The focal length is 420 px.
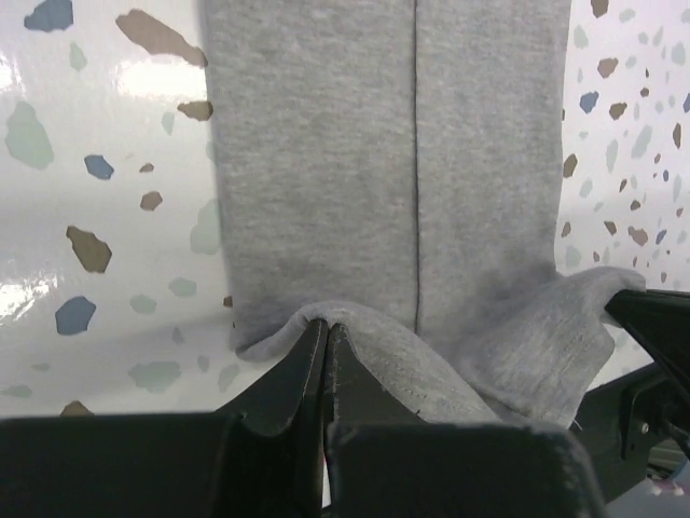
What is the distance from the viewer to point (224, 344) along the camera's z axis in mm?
187

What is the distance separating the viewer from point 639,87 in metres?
0.29

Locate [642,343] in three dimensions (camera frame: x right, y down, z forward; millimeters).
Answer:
(143, 40, 204)

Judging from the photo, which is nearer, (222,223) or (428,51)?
(222,223)

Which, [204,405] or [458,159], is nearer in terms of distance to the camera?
[204,405]

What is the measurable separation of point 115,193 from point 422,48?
15.1cm

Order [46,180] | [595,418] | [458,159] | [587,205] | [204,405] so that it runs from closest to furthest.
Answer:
[46,180], [204,405], [458,159], [587,205], [595,418]

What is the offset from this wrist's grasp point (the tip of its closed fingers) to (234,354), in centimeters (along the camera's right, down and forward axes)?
(-4.5, 1.7, 4.2)

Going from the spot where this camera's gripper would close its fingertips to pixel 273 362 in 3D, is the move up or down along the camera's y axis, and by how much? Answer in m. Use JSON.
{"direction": "down", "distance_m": 0.023}

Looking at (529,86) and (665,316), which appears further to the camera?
(529,86)

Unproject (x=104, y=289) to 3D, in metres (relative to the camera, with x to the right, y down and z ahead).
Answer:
(-0.095, 0.010, 0.160)

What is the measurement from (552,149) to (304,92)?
0.544ft

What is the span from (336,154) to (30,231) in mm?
122

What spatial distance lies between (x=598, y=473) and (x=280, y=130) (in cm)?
38.6

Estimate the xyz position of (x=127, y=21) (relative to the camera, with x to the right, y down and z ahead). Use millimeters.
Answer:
(-79, -85, 146)

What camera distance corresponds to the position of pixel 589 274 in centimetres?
21.2

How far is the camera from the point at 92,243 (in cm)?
15.5

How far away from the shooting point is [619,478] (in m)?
0.38

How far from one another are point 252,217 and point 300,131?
4.3cm

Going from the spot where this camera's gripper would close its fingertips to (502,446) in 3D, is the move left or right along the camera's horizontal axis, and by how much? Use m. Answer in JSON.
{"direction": "right", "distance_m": 0.020}

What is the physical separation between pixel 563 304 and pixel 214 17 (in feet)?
0.67

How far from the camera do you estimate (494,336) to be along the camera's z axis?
0.23 metres

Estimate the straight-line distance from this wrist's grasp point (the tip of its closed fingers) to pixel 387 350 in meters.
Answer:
0.03

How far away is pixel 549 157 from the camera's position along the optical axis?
10.23 inches

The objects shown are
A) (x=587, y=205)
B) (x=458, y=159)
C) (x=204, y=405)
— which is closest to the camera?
(x=204, y=405)

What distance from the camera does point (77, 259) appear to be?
154 millimetres

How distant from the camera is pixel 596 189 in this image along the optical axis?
0.29m
